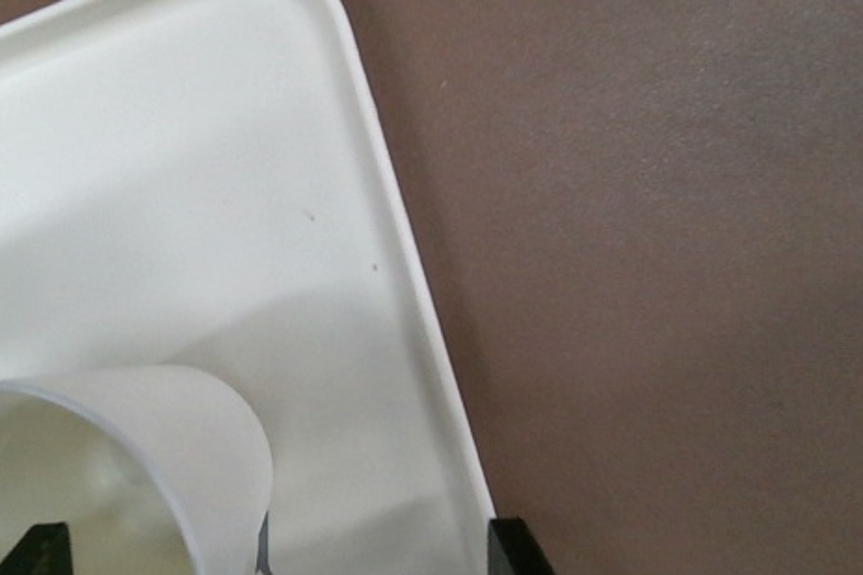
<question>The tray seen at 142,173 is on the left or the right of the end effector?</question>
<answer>For the tray seen at 142,173, it's left.</answer>
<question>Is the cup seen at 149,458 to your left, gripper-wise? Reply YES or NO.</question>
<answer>YES</answer>
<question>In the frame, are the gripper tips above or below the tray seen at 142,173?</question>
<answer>The gripper tips appear below the tray seen at 142,173 in the frame.</answer>
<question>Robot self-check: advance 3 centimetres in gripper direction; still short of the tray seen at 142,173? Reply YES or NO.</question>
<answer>YES</answer>
